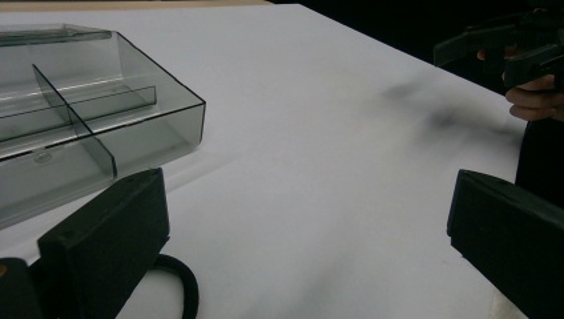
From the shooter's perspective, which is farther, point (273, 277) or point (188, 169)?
point (188, 169)

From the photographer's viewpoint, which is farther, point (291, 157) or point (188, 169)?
point (291, 157)

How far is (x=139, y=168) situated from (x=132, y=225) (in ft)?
0.42

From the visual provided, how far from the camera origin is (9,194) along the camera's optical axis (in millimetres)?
133

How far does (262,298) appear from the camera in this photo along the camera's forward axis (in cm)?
15.2

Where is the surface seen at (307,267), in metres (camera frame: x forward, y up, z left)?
(0.171, -0.064, -0.015)

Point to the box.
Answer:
(85, 113)

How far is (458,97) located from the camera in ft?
1.43

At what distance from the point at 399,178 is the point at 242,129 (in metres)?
0.15

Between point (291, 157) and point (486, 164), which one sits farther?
point (486, 164)

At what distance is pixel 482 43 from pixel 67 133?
0.39 m

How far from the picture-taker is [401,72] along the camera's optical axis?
1.508 feet

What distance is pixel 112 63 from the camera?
0.800 feet

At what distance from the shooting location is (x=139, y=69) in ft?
0.76

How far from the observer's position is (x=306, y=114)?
0.30 meters

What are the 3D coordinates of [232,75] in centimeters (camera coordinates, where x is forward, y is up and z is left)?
(32.7, 9.6, 5.7)

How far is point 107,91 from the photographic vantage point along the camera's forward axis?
0.796 ft

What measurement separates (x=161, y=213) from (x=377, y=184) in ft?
0.65
